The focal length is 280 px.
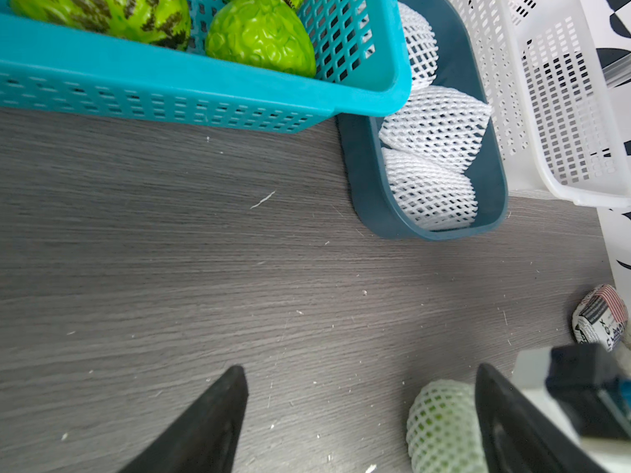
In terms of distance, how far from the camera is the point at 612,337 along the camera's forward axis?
354 mm

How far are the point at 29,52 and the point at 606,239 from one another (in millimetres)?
850

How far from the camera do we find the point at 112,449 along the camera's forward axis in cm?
16.9

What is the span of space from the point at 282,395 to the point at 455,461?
0.412 ft

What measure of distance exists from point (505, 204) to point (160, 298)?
0.293m

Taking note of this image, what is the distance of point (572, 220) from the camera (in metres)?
0.448

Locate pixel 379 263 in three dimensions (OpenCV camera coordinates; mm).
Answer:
(61, 23, 258)

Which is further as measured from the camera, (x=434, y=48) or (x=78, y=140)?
(x=434, y=48)

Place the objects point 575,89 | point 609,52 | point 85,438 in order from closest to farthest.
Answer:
1. point 85,438
2. point 575,89
3. point 609,52

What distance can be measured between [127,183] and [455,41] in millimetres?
333

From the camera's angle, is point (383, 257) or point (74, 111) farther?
point (383, 257)

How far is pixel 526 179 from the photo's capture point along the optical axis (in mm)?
252

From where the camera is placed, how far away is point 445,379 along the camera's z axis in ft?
0.868

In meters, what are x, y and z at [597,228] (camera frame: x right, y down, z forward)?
(0.568, -0.015, 0.490)

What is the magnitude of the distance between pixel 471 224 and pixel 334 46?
7.47 inches

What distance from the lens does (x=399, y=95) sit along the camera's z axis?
160 millimetres

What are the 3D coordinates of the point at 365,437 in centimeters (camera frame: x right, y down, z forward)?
(4.1, 14.7, 22.3)

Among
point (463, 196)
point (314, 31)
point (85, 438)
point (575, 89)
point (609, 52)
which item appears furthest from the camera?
point (609, 52)

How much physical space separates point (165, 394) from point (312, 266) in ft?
0.384

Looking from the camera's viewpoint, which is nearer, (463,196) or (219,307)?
(219,307)

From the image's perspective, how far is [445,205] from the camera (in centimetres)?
24.3

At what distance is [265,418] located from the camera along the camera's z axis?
199 millimetres

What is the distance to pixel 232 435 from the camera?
9.4cm
